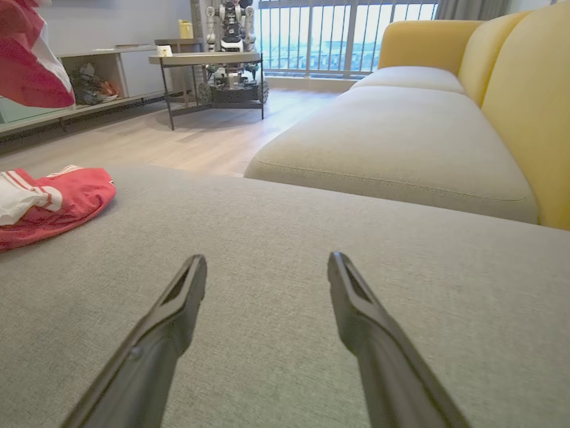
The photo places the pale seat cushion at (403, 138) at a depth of 70.3 cm.
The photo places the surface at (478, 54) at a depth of 166.9 cm.
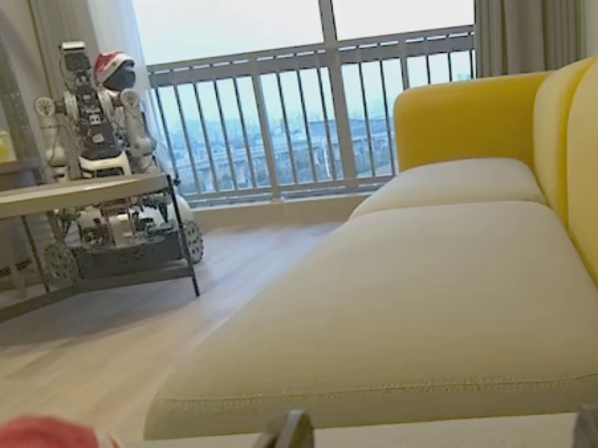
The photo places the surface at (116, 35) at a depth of 447.0 cm.
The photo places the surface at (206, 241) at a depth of 389.7 cm.
